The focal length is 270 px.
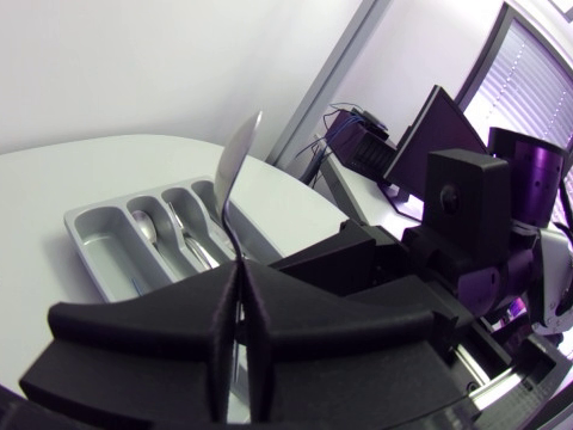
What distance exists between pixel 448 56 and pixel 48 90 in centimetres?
220.2

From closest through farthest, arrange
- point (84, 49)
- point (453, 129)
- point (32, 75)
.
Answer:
point (32, 75), point (84, 49), point (453, 129)

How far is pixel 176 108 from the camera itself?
2.049 ft

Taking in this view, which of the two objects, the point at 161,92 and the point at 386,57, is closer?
the point at 161,92

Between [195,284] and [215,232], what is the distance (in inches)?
16.05

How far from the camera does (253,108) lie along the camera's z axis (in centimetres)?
90.8

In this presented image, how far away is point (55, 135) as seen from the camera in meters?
0.379

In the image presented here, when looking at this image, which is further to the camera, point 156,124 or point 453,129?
point 453,129

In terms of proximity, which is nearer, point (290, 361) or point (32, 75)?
point (290, 361)

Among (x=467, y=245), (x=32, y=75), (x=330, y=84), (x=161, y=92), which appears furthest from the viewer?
(x=330, y=84)

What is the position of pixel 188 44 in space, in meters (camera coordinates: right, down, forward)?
(-0.213, -0.392, 0.503)

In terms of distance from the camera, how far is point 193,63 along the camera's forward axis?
0.561 metres

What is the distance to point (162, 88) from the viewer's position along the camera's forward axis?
54.5 centimetres

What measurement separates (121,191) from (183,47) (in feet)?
1.189

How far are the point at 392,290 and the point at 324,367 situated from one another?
73mm

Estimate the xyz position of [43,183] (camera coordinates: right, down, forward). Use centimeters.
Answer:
(-39.6, -4.5, 31.1)

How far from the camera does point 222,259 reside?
0.423 meters

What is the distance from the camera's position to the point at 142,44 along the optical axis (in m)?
0.409

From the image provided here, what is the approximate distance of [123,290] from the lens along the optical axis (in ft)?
0.979

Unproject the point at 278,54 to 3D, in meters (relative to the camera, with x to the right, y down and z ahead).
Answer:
(-0.008, -0.530, 0.788)

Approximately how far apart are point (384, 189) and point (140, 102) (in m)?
1.135

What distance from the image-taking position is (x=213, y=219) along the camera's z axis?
1.613 ft

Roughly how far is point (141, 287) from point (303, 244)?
0.366 metres
